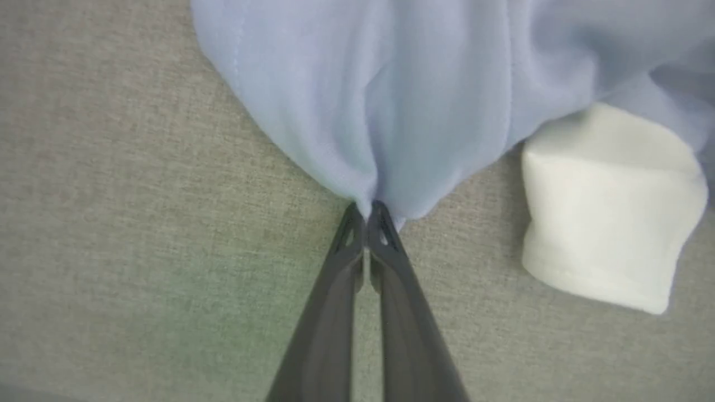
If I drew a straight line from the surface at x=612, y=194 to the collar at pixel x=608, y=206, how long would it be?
5 mm
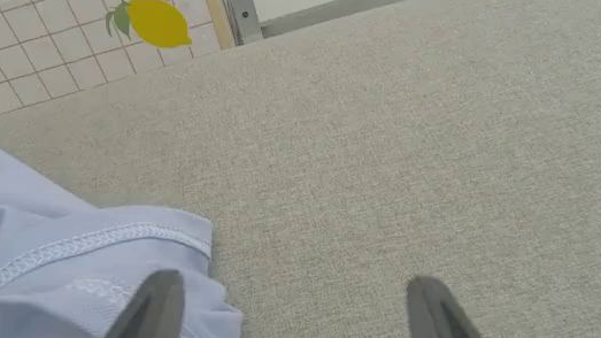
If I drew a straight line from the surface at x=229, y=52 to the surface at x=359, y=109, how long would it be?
150 mm
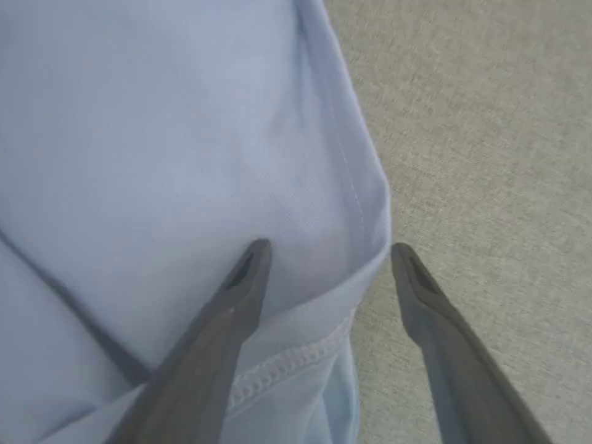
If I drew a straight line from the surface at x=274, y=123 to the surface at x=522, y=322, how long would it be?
147 mm
